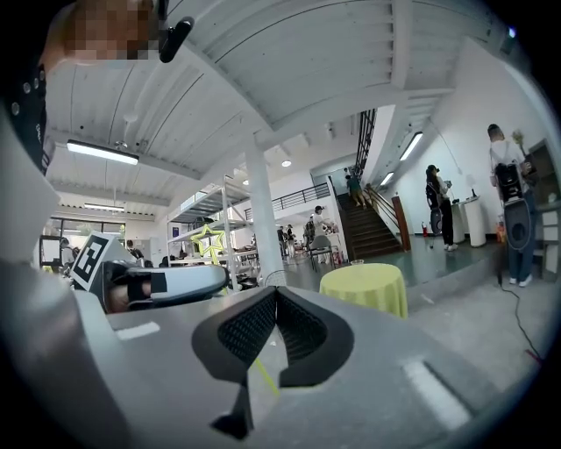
For the surface at (301, 147) and the surface at (259, 113), which is farther from the camera?
A: the surface at (301, 147)
B: the surface at (259, 113)
A
Between the surface at (381, 143) and the surface at (269, 240), which is at greater depth?
A: the surface at (381, 143)
B: the surface at (269, 240)
A
Tell me how far into the scene the surface at (227, 167) sits, measured from the camera.
A: 227 centimetres
B: 151 centimetres
A
Find the depth of the surface at (392, 238).
A: 284 centimetres
B: 443 centimetres
C: 691 centimetres
A
Along the viewing direction, how far away is the surface at (340, 155)?
A: 418 centimetres
B: 160 centimetres
C: 258 centimetres
D: 676 centimetres
D
